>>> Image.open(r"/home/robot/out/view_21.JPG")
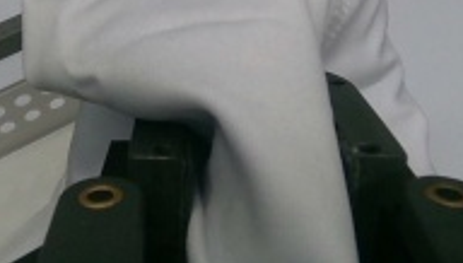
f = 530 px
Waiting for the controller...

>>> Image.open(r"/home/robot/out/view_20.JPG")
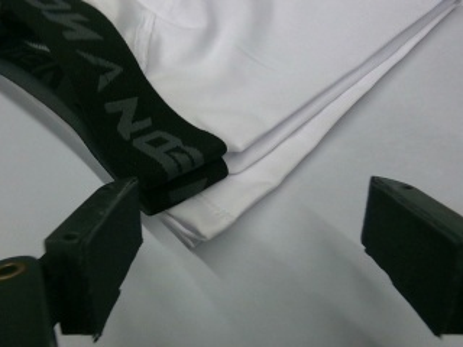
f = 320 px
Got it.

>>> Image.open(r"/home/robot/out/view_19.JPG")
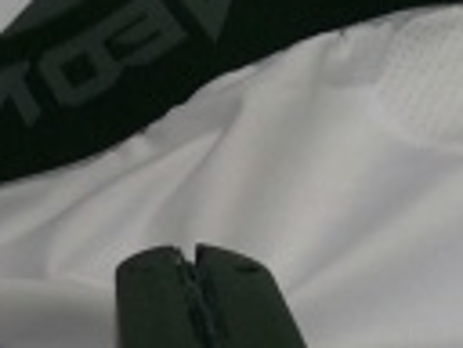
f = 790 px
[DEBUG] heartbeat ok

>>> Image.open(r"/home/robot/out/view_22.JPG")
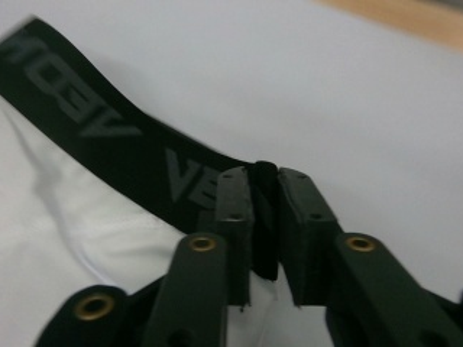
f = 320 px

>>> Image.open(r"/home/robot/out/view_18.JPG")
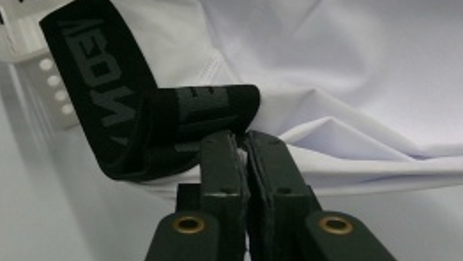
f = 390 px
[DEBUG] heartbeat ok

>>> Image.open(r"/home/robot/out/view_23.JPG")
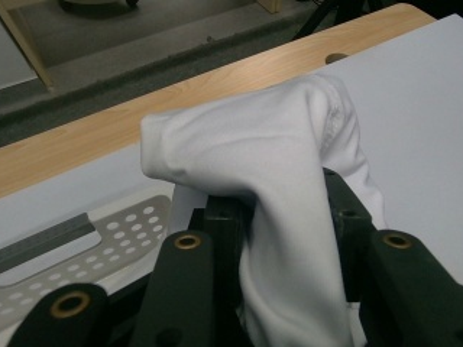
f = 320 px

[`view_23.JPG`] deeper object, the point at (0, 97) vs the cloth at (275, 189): The point at (0, 97).
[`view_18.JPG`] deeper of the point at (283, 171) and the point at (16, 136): The point at (16, 136).
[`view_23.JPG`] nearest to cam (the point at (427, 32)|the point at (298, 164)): The point at (298, 164).
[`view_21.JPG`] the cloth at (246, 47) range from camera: 81 millimetres.
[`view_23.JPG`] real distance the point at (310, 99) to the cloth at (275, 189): 30 millimetres.
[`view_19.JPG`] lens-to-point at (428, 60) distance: 194 millimetres.
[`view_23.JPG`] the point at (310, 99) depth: 89 millimetres.
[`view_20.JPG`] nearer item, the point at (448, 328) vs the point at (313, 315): The point at (448, 328).
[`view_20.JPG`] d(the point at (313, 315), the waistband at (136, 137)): 89 millimetres.
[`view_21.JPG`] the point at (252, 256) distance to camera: 80 millimetres.
